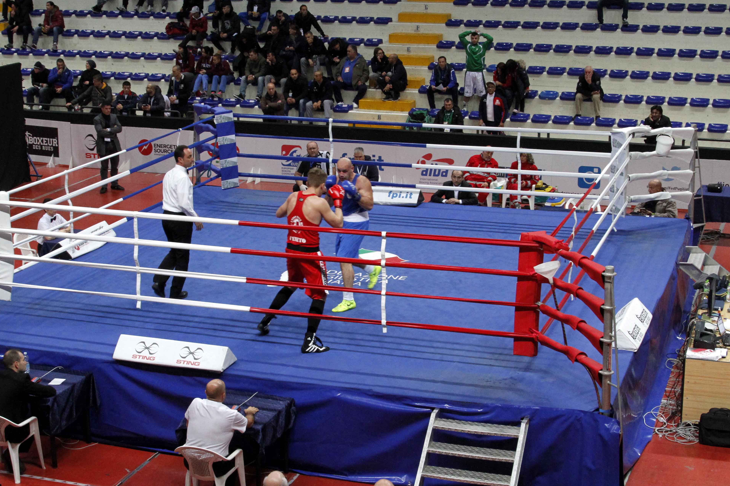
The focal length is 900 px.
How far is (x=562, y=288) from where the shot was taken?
5.93 meters

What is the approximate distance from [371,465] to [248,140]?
971 cm

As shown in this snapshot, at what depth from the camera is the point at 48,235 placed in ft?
22.7

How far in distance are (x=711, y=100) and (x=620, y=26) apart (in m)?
2.25

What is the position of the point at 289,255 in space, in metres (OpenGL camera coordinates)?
(-0.56, -0.09, -6.57)

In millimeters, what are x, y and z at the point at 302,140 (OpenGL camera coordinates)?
(-1039, 1699, -14774)

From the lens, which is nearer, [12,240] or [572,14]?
[12,240]

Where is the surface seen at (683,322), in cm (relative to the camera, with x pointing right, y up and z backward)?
(332, -83, -947)

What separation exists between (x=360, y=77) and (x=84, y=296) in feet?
30.8

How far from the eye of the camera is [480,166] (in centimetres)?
1115

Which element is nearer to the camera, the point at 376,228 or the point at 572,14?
the point at 376,228

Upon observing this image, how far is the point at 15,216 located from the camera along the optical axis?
314 inches

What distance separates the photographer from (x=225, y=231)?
31.8 feet

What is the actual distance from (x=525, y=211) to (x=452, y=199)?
1.54 m

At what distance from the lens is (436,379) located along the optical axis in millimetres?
6308

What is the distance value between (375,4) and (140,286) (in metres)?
11.4

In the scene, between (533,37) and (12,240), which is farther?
(533,37)

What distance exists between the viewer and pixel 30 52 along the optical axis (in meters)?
19.2

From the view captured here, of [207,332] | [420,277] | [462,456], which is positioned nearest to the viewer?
[462,456]

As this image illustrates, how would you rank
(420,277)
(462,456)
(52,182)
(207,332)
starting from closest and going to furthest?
(462,456) < (207,332) < (420,277) < (52,182)

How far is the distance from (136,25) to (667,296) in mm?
14338

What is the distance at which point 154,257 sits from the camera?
9.01m

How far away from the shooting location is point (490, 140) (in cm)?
1345
